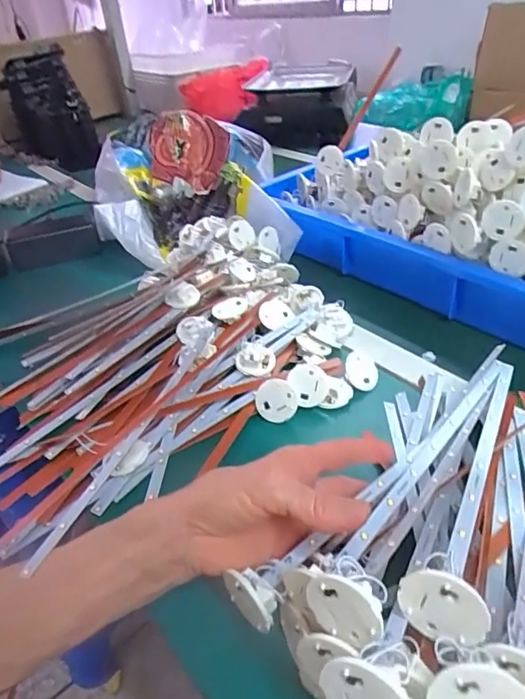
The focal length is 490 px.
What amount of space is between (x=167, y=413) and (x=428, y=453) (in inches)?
8.95

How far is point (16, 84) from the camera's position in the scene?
1.219 meters

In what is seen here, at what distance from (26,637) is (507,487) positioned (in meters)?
0.322

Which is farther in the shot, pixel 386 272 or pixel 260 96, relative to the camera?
pixel 260 96

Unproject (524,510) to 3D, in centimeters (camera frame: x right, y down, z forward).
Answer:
(17.2, 10.6, 32.2)

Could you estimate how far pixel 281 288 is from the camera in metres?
0.586

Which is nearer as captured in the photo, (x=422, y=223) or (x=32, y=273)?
(x=422, y=223)

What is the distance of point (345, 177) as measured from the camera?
0.682 meters

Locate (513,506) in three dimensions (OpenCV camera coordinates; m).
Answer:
(0.168, 0.105, 0.327)

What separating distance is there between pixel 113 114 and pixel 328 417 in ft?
5.424

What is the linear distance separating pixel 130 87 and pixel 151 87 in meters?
0.105

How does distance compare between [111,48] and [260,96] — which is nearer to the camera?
[260,96]

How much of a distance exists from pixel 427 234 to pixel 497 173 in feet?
0.287

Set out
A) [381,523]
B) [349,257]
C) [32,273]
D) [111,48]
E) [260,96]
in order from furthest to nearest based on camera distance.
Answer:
1. [111,48]
2. [260,96]
3. [32,273]
4. [349,257]
5. [381,523]

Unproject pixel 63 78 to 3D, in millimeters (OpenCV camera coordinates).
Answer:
(-492, -669, 1209)

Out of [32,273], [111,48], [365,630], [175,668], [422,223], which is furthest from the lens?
[111,48]

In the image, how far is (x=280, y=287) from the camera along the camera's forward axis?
58.6cm

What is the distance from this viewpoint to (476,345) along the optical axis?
0.551 metres

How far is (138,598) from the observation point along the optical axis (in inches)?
11.29

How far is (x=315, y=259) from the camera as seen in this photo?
2.287 feet

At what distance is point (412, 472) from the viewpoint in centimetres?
34.1

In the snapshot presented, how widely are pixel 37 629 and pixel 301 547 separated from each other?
6.40 inches

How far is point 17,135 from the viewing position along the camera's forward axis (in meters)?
1.435
